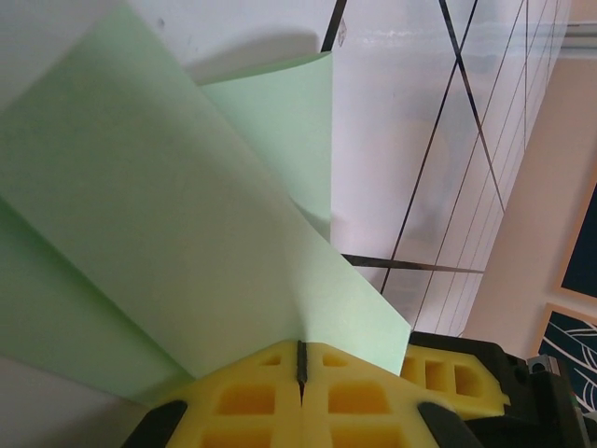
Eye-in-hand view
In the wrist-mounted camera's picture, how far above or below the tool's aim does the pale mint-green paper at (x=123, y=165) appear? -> 5.7 centimeters up
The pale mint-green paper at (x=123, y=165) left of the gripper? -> yes
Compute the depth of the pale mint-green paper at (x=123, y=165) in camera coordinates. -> 5.2 centimeters
